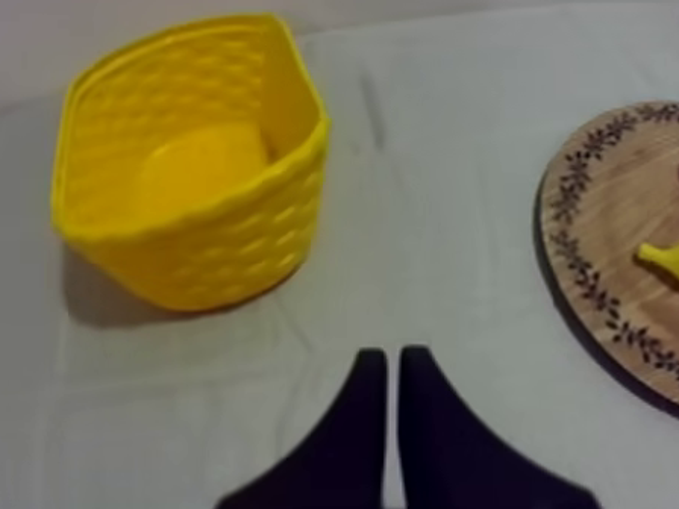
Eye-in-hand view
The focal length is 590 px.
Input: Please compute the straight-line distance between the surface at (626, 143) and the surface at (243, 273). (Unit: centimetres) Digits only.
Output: 34.3
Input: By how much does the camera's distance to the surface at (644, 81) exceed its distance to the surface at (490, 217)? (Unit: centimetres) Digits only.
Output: 8.5
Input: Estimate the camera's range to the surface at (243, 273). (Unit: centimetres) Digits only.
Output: 39.5
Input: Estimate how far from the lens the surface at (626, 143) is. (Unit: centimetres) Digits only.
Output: 46.6
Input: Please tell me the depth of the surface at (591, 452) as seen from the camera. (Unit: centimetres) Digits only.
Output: 32.3
